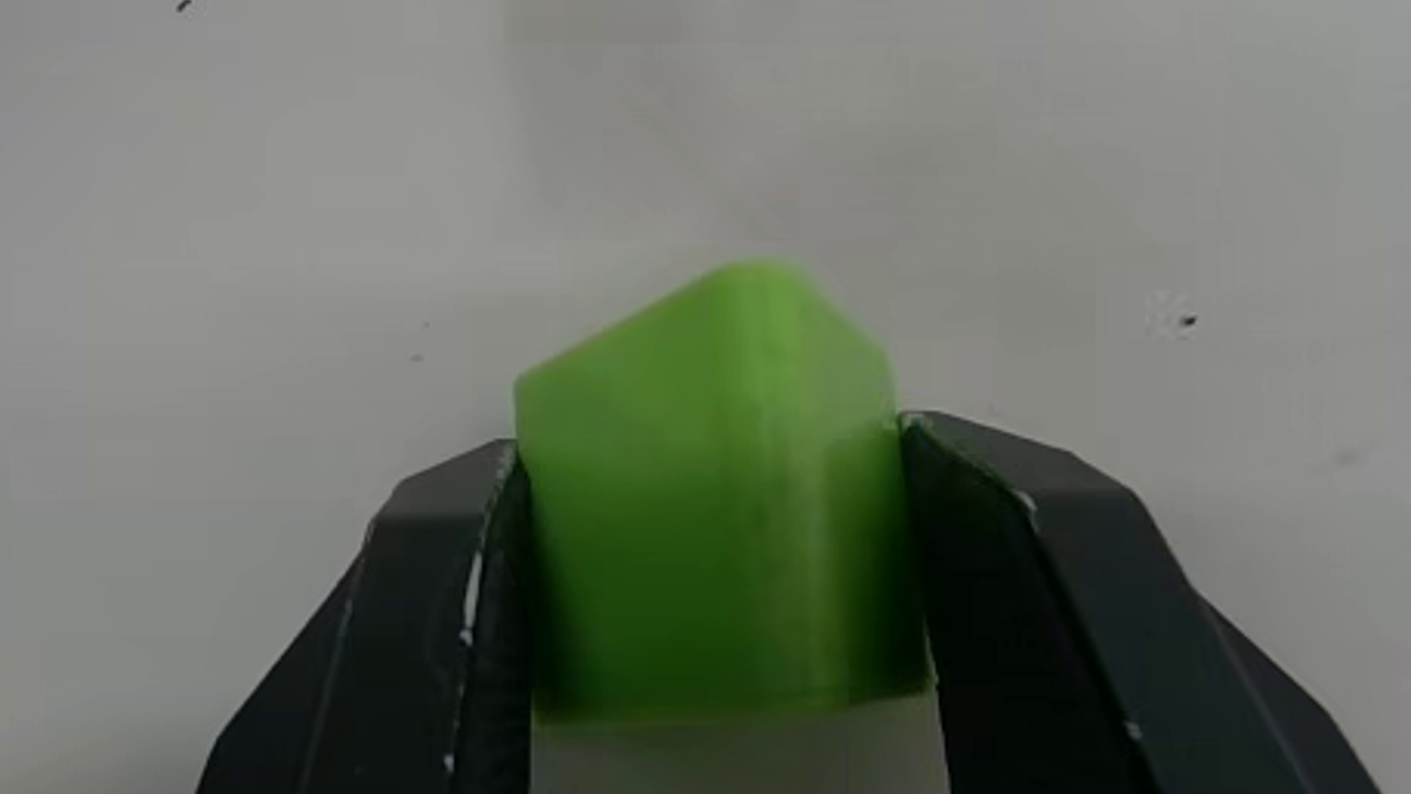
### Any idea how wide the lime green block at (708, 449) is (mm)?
27 mm.

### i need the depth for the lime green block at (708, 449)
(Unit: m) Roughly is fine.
0.08 m.

